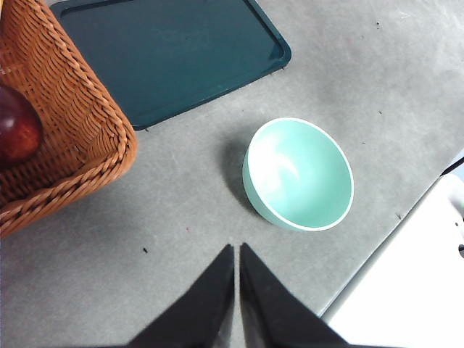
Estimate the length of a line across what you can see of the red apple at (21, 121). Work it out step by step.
Physical size: about 5.2 cm
Edge pixels: (21, 94), (21, 162)
Apparent size = 162 - 94 = 68 px
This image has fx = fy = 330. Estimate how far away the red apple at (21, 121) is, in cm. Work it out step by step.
Depth = focal length * physical size / apparent size = 330 * 5.2 / 68 = 25.2 cm
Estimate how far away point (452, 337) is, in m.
0.392
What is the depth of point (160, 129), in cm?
34.5
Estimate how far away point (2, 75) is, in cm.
29.6
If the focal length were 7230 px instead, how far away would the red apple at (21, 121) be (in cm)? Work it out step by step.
Depth = focal length * physical size / apparent size = 7230 * 5.2 / 68 = 552.9 cm
